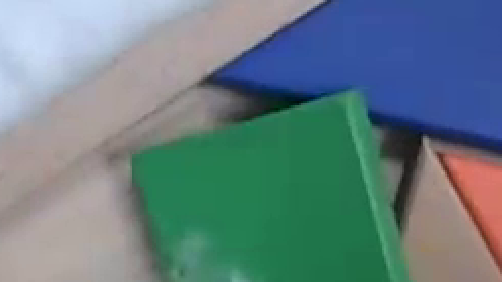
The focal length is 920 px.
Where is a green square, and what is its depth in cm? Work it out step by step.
Position in the image: (277, 244)
Edge pixels: (163, 266), (389, 207)
Size in the image = sqrt((389 - 163)**2 + (266 - 207)**2) = 234 px
Actual size ~ 3.6 cm
Depth = focal length * actual size / size in the image = 920 * 3.6 / 234 = 14.2 cm
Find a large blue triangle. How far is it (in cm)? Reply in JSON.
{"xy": [450, 37], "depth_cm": 13.8}
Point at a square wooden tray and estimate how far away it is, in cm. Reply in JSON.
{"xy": [7, 274], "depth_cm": 15.0}
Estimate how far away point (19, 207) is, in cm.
14.7
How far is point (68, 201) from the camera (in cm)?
14.9
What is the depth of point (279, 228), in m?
0.14
